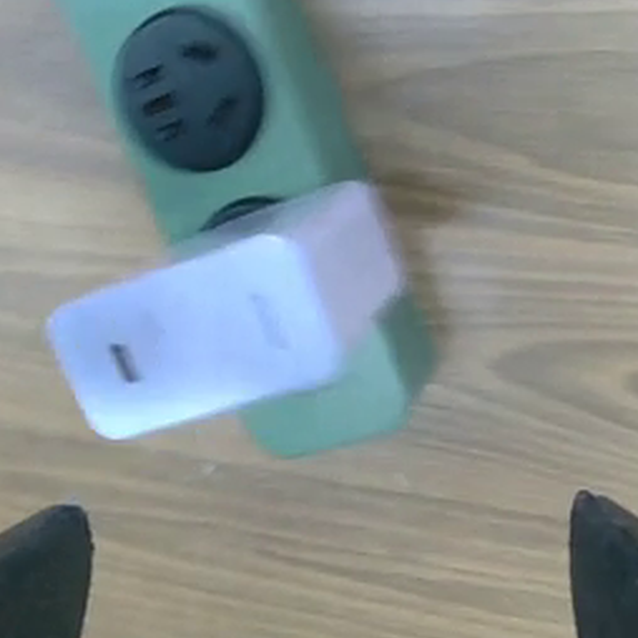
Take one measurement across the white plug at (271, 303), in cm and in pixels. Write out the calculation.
True span ≈ 7.3 cm
Opposite edges: (65, 372), (397, 262)
Apparent span = √((397 - 65)² + (372 - 262)²) = 350 px
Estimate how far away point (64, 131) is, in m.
0.267
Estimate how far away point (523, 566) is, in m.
0.285
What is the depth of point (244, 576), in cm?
31.1
